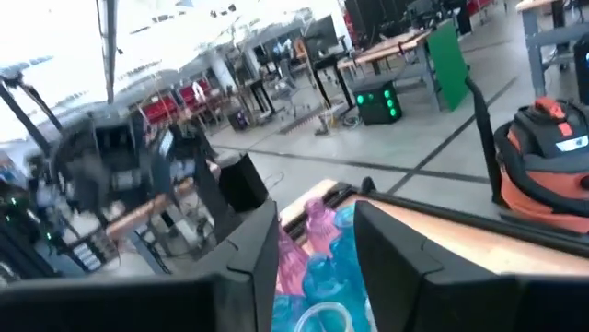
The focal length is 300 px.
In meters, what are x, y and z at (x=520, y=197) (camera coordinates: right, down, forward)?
(1.079, 0.159, 1.409)

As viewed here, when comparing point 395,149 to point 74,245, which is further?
point 395,149

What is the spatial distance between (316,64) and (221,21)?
1947mm

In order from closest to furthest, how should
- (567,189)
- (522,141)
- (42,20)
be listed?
(567,189)
(522,141)
(42,20)

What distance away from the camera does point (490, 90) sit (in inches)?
125.73

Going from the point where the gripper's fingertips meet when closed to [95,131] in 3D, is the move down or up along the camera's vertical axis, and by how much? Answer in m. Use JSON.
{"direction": "up", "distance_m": 0.060}

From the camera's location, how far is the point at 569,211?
3.600ft

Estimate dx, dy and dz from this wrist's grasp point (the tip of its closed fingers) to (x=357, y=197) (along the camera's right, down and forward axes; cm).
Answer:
(18.4, 8.2, 79.6)

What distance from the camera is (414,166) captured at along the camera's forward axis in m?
2.615

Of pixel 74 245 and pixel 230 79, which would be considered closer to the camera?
pixel 74 245

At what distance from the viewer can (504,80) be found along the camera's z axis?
3.234m

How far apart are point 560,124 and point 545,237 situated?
3.679ft

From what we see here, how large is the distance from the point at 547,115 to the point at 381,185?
133.5 cm

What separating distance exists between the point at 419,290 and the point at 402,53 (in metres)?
3.500

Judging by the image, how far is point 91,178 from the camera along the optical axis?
339mm

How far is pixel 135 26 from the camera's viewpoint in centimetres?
438.3

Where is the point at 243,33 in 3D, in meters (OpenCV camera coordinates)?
(-0.846, -2.229, 5.112)

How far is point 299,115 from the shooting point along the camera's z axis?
5.834 m

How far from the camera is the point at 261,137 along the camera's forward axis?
559.0 cm

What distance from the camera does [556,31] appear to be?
8.131ft

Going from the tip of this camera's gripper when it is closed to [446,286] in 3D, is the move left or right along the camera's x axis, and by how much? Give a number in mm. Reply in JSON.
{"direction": "right", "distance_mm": 18}

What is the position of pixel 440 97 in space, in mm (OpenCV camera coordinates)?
(1659, -753, 3357)

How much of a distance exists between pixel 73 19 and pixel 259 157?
2743 mm

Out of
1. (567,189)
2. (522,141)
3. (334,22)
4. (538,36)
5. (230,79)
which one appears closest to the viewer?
(567,189)

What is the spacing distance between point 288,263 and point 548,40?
324.5 centimetres

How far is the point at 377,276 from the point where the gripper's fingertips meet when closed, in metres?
0.030

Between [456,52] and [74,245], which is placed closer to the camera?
[74,245]
